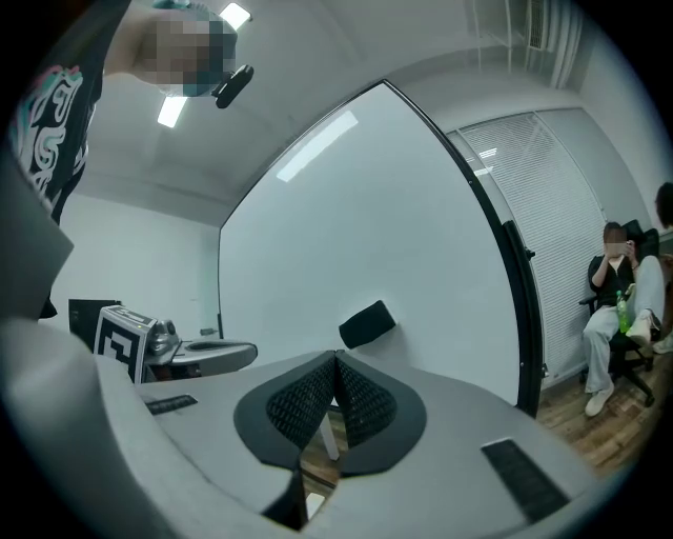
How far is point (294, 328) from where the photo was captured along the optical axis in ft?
1.348

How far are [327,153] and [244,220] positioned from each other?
50.7 cm

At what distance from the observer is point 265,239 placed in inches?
21.13

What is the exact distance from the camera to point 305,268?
0.404 metres

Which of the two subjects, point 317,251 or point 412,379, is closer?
point 412,379

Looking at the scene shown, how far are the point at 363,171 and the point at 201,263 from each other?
2278 mm

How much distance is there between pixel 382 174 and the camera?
0.302 meters

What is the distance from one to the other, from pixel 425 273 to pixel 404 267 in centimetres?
3.7

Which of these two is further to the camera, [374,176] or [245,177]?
[245,177]

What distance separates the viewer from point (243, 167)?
2.071 metres

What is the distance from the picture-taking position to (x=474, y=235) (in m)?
0.203

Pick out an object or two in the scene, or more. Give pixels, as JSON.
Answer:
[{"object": "eraser", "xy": [366, 324]}]

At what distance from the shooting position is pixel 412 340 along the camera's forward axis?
0.801 feet

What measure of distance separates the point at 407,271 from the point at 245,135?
103.46 inches

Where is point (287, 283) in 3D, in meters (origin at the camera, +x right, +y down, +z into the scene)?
(-0.139, 0.044, 0.443)

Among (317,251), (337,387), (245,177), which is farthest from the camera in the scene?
(245,177)

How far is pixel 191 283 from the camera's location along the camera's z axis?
60.90 inches

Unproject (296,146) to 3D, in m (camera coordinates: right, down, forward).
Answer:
(-0.152, -0.459, 0.506)
